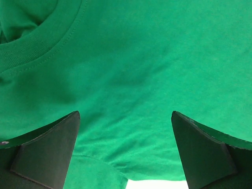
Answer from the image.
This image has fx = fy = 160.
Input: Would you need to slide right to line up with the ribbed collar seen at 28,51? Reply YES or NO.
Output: NO
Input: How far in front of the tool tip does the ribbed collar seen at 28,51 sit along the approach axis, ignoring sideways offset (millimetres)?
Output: 37
